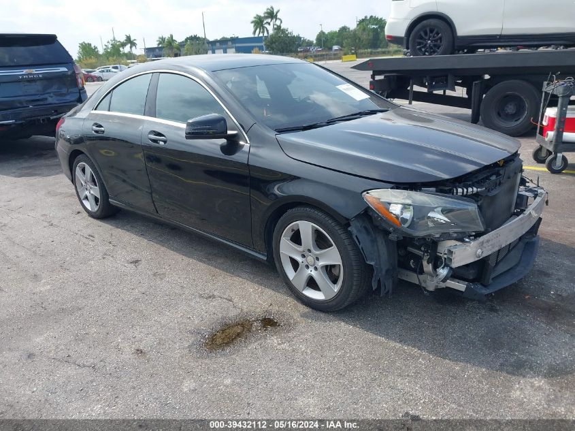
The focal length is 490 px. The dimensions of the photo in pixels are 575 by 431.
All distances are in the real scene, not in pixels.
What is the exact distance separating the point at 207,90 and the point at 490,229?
89.4 inches

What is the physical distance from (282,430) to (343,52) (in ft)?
261

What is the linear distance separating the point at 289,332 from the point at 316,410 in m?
0.71

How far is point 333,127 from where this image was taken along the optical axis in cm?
353

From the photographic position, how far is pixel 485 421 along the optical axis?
91.0 inches

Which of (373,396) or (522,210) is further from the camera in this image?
(522,210)

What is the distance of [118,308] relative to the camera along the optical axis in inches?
138

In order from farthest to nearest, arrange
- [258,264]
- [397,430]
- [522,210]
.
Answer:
[258,264], [522,210], [397,430]

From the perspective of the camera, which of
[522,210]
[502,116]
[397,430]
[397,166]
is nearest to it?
[397,430]

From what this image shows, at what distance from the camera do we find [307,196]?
3027 millimetres

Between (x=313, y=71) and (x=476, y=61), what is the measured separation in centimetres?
487

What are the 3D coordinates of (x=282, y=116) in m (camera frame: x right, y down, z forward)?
(-0.04, -0.74, 3.63)

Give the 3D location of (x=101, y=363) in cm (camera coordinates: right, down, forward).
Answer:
(-111, 88, 291)

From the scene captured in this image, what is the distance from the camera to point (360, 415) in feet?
7.85

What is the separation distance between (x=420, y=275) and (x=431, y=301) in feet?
1.67

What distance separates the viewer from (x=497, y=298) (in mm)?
3340

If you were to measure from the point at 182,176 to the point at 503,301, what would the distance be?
2545 millimetres

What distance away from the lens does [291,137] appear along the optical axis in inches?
132

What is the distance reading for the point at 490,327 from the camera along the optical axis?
119 inches

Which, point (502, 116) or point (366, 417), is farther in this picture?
point (502, 116)

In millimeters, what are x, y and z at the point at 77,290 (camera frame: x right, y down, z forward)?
(-1644, 585, 3818)

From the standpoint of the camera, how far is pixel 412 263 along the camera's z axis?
2.98 metres
